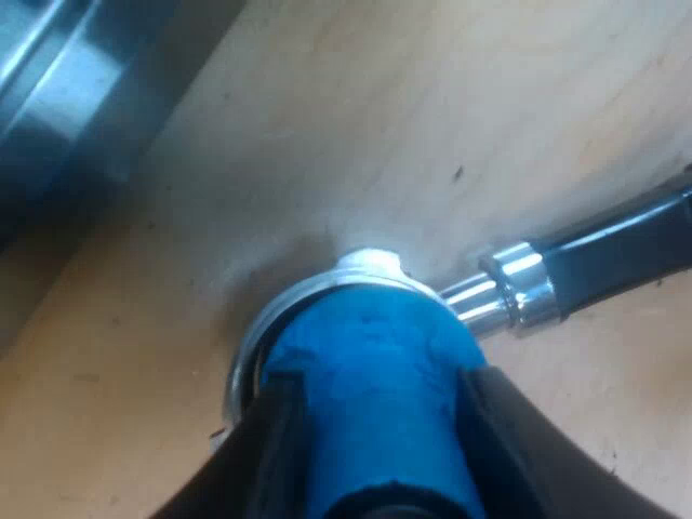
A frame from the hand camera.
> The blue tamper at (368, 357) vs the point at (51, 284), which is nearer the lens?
blue tamper at (368, 357)
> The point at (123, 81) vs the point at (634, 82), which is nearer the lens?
point at (123, 81)
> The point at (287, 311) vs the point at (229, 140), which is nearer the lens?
point at (287, 311)
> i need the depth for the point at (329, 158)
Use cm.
18.5
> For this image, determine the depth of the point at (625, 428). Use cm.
20.5
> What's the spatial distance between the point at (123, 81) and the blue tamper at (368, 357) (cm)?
7.5
